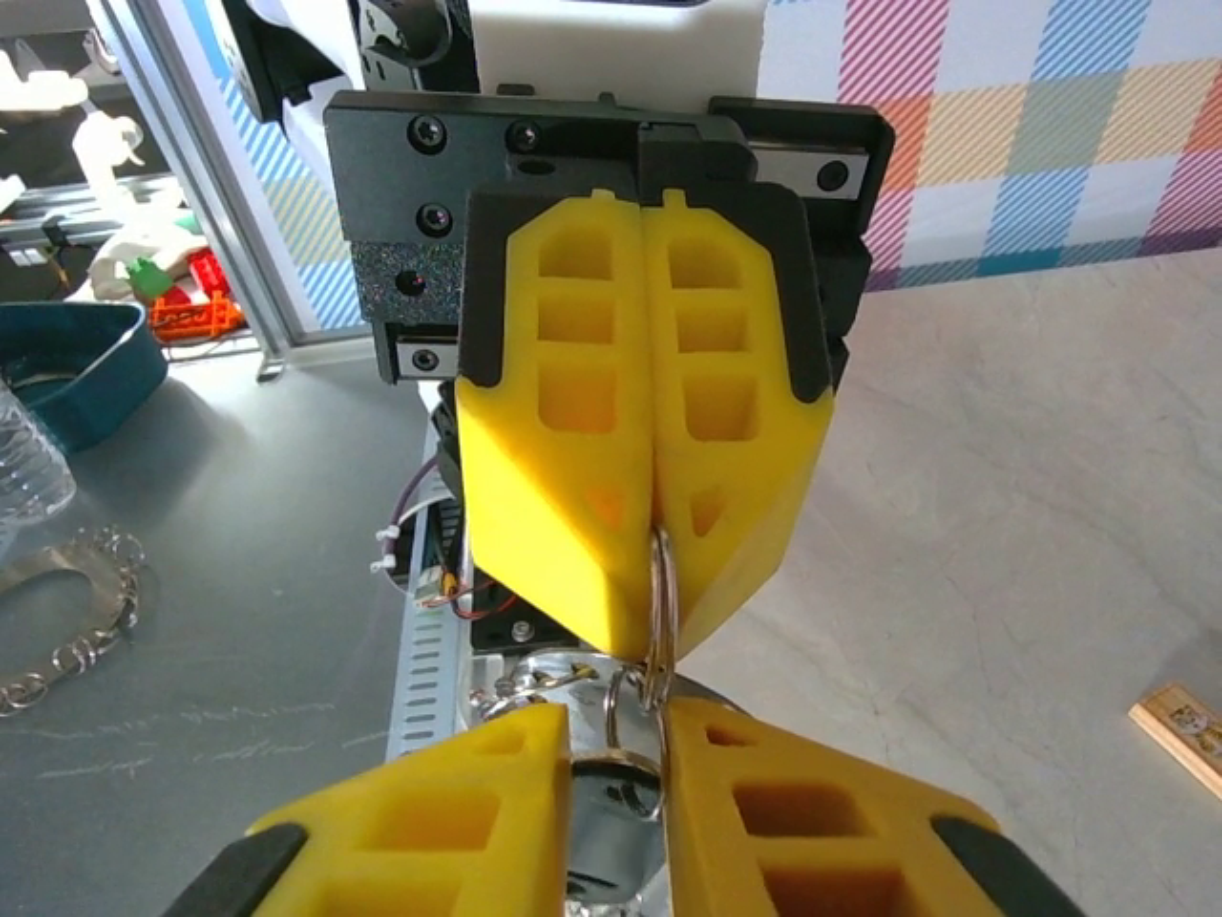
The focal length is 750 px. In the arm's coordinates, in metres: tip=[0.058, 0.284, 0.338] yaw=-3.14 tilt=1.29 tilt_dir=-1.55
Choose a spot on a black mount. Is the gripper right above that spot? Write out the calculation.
Black mount: pixel (392, 249)
Where the gripper would land: below the image
Offset right in the image ≈ -0.039 m
Offset up in the image ≈ 0.084 m
Image right, in the arm's axes = (cos(yaw), sin(yaw)) = (cos(-3.14), sin(-3.14)) = (-1.000, -0.002)
Image up, in the arm's axes = (-sin(yaw), cos(yaw)) = (0.002, -1.000)
Move = offset right · image right + offset up · image up = -0.039 · (-1.000, -0.002) + 0.084 · (0.002, -1.000) = (0.039, -0.084) m
Target = tip + move = (0.058, 0.284) + (0.039, -0.084) = (0.097, 0.200) m
Distance to move = √(0.039² + (-0.084)²) = 0.093 m
Lined up (within 0.02 m)? 0.093 ≥ 0.02, so no
